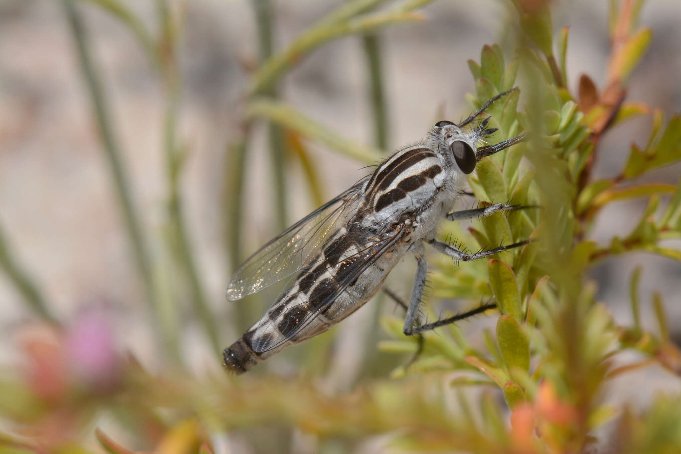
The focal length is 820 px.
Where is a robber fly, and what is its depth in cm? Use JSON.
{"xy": [363, 243], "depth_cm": 5.6}
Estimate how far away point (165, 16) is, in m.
0.067
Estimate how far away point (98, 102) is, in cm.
7.6
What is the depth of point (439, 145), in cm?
5.3
